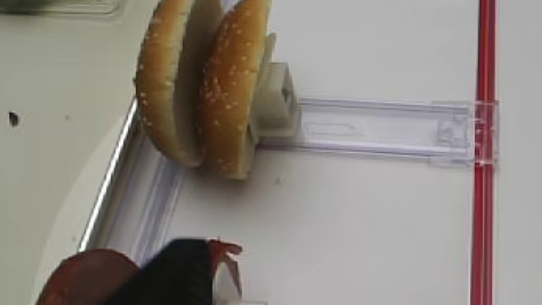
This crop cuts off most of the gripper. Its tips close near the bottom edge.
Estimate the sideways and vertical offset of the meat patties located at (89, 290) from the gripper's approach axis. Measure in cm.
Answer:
left: 11.7 centimetres and down: 11.6 centimetres
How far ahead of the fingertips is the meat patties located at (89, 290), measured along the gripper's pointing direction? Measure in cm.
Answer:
16.0 centimetres
